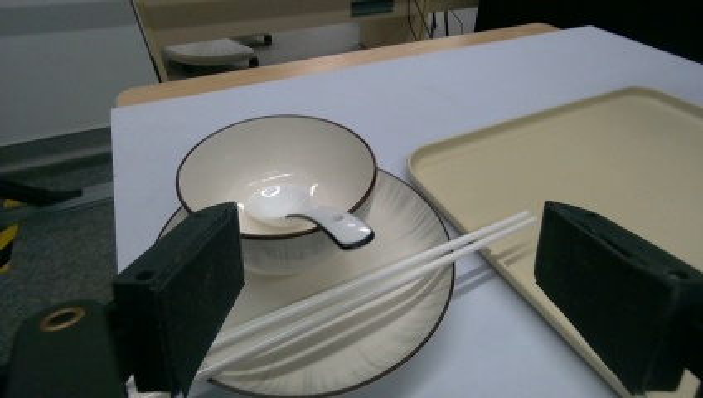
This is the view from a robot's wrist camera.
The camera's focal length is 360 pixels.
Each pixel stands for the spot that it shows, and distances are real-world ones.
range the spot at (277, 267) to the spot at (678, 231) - 31.0 cm.
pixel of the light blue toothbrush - No light blue toothbrush in view.
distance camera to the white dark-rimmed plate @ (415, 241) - 24.9 cm.
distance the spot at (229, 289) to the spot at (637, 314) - 8.5 cm.
